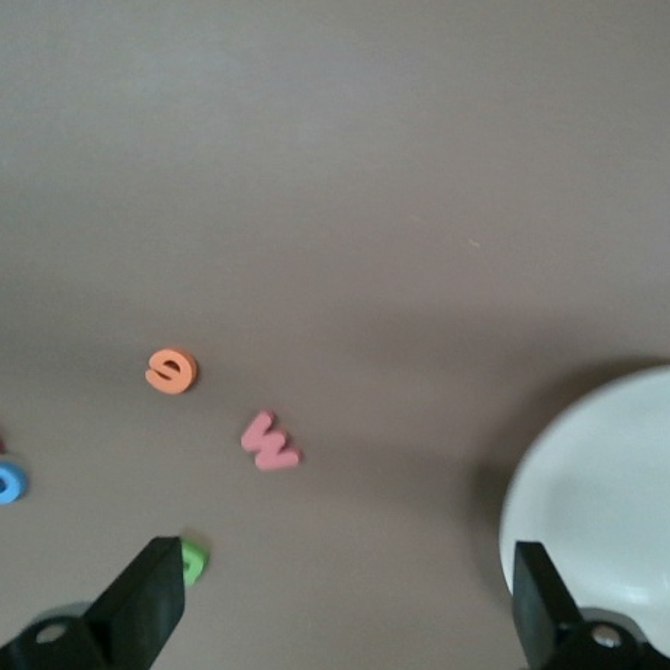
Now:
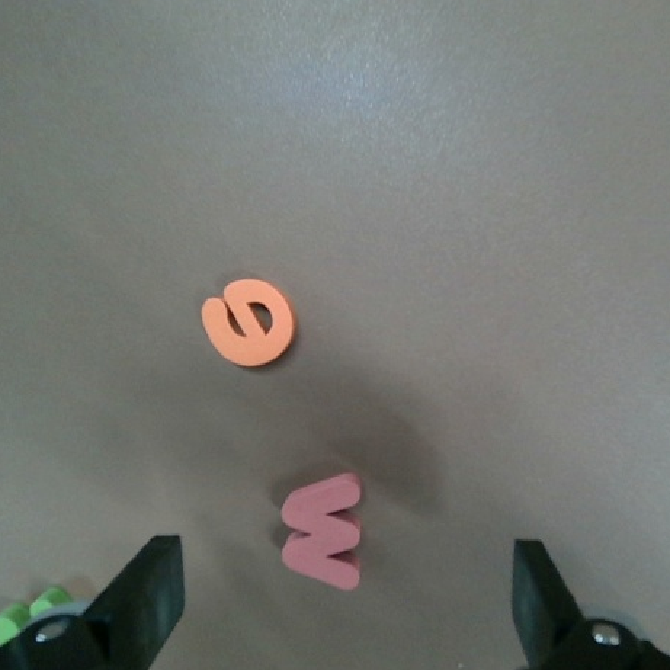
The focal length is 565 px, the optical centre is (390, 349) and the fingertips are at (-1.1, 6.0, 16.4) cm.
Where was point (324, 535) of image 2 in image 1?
[269, 445]
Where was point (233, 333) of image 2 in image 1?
[164, 380]
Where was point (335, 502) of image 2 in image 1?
[262, 427]
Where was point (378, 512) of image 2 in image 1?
[289, 420]
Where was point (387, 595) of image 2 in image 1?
[325, 456]
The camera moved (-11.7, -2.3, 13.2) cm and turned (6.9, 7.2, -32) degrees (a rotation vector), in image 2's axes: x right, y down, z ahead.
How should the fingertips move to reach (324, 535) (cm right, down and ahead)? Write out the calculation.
In image 1: (269, 445)
Lens distortion: small
Corrected for the turn = (269, 445) rotated by (-6.9, -7.2, 32) degrees = (138, 414)
Parallax in x = 138 - 324 = -186 px
Pixels from centre = 138 - 390 = -252 px
Depth = (focal length * move right - pixels from centre * move ahead) / parallax = (565 * (-11.7) - (-252) * 13.2) / (-186) = (-6610.5 - (-3326.4)) / (-186) = -3284.1 / (-186) = 17.7 cm
Right of the camera = (x - centre x) * depth / focal length = (324 - 390) * 17.7 / 565 = -2.1 cm
Down from the camera = (y - centre y) * depth / focal length = (535 - 349) * 17.7 / 565 = 5.8 cm
From the fingertips = (right, down, depth) - fingertips = (-2.1, 5.8, 17.7) - (-1.1, 6.0, 16.4) = (-1.0, -0.2, 1.3) cm
Would the fingertips close on that exact spot? maybe
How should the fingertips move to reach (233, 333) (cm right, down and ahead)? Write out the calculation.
In image 1: (164, 380)
Lens distortion: small
Corrected for the turn = (164, 380) rotated by (-6.9, -7.2, 32) degrees = (81, 296)
Parallax in x = 81 - 233 = -152 px
Pixels from centre = 81 - 390 = -309 px
Depth = (focal length * move right - pixels from centre * move ahead) / parallax = (565 * (-11.7) - (-309) * 13.2) / (-152) = (-6610.5 - (-4078.8)) / (-152) = -2531.7 / (-152) = 16.7 cm
Right of the camera = (x - centre x) * depth / focal length = (233 - 390) * 16.7 / 565 = -4.6 cm
Down from the camera = (y - centre y) * depth / focal length = (333 - 349) * 16.7 / 565 = -0.5 cm
From the fingertips = (right, down, depth) - fingertips = (-4.6, -0.5, 16.7) - (-1.1, 6.0, 16.4) = (-3.5, -6.5, 0.3) cm
Would the fingertips close on that exact spot? no
